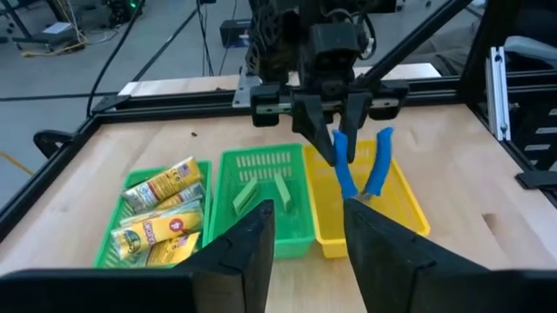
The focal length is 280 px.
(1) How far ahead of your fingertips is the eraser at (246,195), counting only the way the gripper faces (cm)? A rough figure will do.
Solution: That'd be 24 cm.
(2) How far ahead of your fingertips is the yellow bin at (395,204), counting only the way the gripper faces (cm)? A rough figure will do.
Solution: That'd be 21 cm.
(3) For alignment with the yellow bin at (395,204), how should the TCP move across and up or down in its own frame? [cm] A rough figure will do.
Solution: You'd move 13 cm to the right and 11 cm down.
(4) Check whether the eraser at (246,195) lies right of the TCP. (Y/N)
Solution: N
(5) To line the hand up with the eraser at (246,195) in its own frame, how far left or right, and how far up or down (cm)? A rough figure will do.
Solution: The in-plane displacement from the gripper axis to the eraser at (246,195) amounts to 6 cm to the left and 12 cm down.
